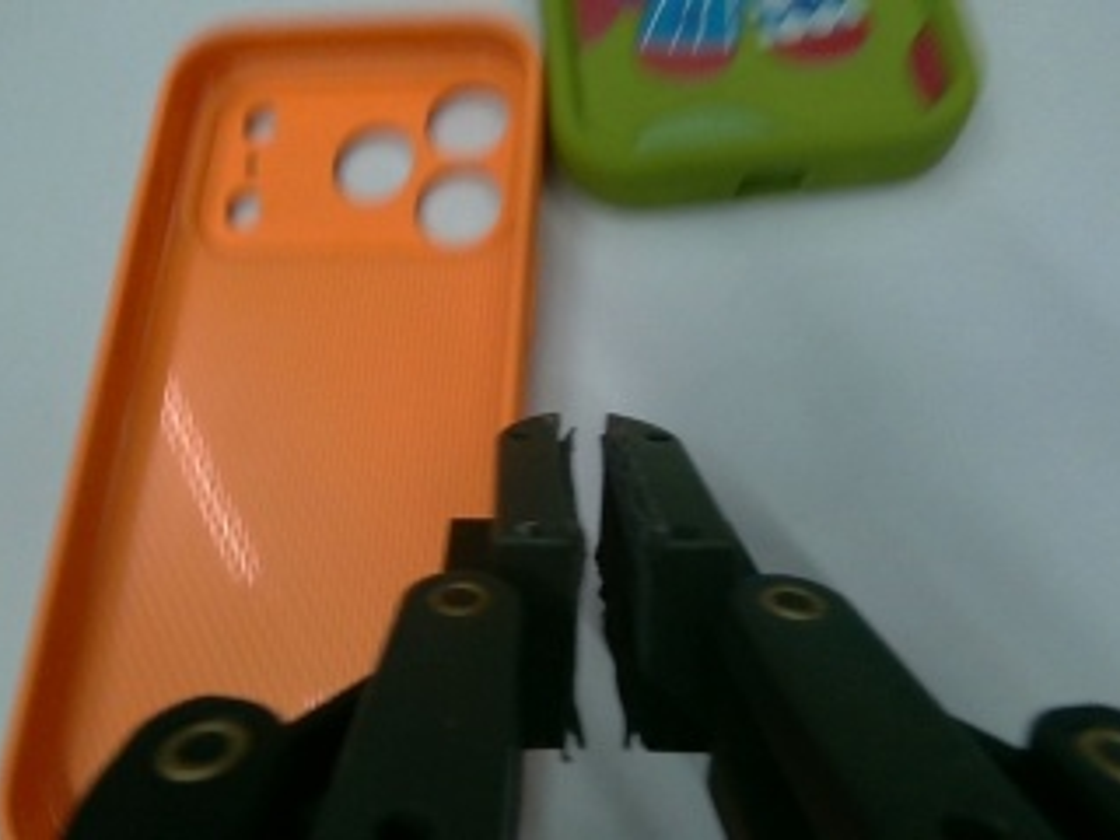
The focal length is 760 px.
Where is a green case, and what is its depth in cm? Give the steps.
Location: (722, 96)
Edge pixels: (551, 103), (971, 103)
Size in pixels = 971 - 551 = 420 px
Physical size ~ 7.1 cm
Distance from the camera = focal length * physical size / size in pixels = 760 * 7.1 / 420 = 12.8 cm
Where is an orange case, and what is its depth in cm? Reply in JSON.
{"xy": [309, 376], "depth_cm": 13.9}
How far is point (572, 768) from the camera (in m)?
0.115
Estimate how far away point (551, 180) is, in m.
0.147
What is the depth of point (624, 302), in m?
0.137
